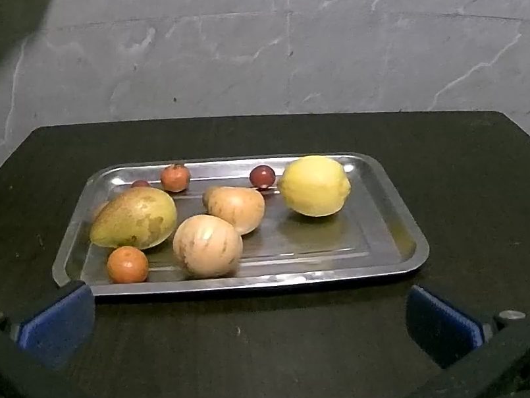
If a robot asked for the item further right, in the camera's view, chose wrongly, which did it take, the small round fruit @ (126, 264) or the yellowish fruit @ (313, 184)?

The small round fruit.

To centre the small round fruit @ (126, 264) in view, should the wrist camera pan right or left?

Left.

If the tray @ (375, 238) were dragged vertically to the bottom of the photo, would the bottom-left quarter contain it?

No.

